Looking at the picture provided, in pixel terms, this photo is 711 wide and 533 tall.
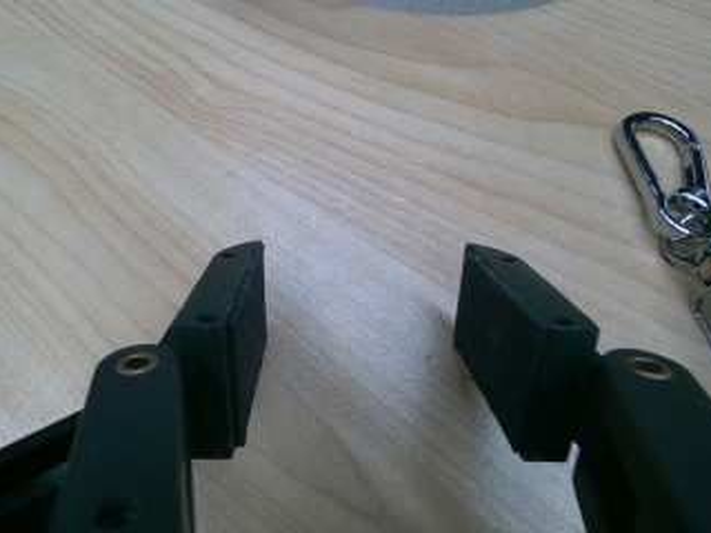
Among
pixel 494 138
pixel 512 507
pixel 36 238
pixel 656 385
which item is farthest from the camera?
pixel 494 138

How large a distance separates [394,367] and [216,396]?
0.047 meters

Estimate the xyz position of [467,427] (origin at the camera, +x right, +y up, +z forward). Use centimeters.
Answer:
(2.3, -3.3, 10.1)

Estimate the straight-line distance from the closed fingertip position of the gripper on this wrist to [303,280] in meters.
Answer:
0.015

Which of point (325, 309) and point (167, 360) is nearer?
point (167, 360)

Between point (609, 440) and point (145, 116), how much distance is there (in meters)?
0.139

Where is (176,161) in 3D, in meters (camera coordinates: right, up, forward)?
(-0.050, 0.030, 0.132)

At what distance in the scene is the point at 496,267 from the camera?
8.6cm

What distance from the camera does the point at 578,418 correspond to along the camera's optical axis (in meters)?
0.072

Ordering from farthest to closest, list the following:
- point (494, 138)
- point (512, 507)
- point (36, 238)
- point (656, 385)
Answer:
1. point (494, 138)
2. point (36, 238)
3. point (512, 507)
4. point (656, 385)

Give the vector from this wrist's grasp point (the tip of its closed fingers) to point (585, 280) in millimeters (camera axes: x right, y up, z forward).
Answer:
(54, 3, 8)

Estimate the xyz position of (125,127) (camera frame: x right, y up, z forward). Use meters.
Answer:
(-0.068, 0.041, 0.137)

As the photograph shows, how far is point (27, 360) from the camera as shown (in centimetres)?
10.2

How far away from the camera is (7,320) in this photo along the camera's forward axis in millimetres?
106

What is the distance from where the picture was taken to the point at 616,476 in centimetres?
6.2

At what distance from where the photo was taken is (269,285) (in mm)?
115

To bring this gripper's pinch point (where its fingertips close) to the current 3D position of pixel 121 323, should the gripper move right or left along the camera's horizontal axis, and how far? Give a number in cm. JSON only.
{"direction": "left", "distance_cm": 5.5}

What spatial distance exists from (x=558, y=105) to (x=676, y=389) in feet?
0.366

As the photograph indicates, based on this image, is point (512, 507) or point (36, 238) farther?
point (36, 238)

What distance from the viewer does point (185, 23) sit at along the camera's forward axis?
16.3 cm

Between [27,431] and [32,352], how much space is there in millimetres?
18

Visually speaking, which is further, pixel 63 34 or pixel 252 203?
pixel 63 34

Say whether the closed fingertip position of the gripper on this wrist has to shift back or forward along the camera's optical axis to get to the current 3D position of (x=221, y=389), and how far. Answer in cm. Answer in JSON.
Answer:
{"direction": "back", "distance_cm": 4.3}

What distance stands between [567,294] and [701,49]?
0.115m

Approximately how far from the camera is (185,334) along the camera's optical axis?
0.221 ft

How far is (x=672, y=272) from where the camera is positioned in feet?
0.406

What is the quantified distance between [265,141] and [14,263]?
72mm
